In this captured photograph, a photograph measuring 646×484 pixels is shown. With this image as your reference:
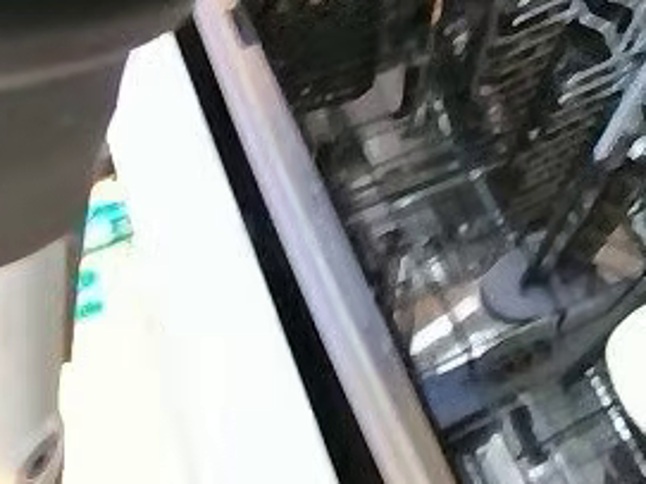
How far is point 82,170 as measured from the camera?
6.0cm

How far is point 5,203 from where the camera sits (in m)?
0.057

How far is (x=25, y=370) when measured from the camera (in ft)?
0.241

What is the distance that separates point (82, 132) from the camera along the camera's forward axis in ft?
0.187

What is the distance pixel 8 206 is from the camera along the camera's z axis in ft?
0.188
